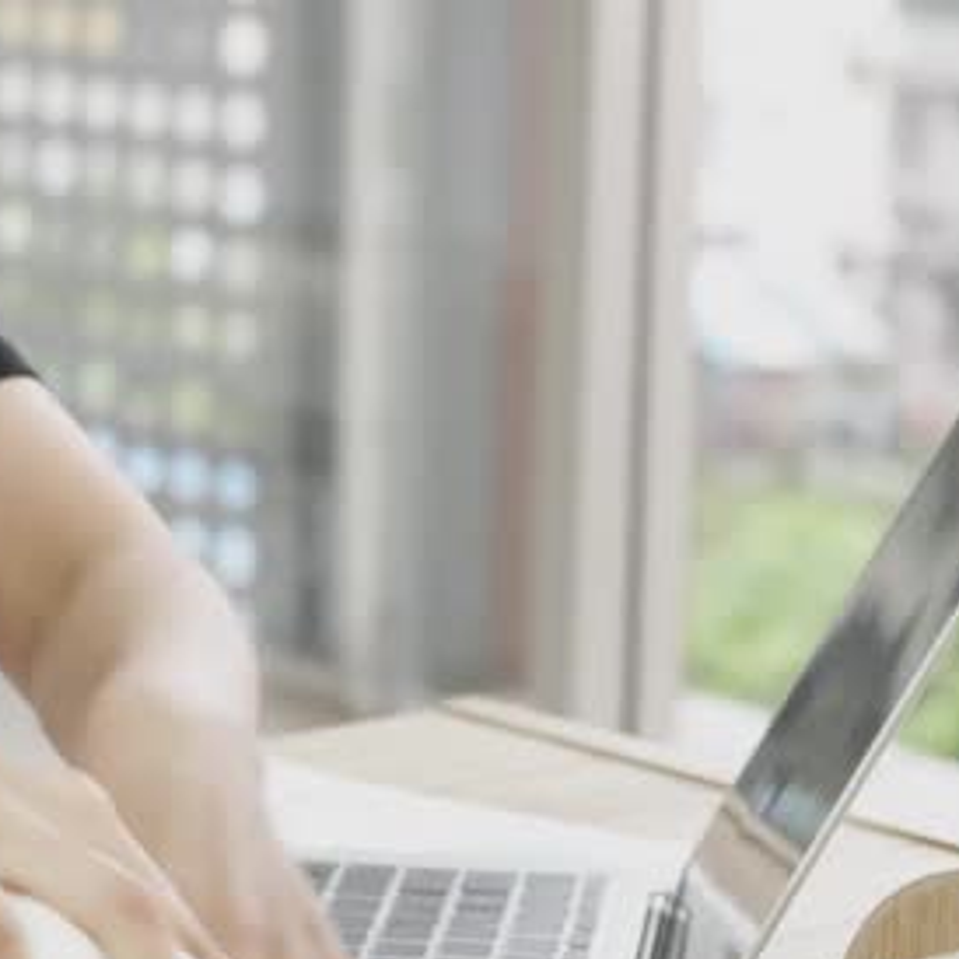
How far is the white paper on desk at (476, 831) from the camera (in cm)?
206.5
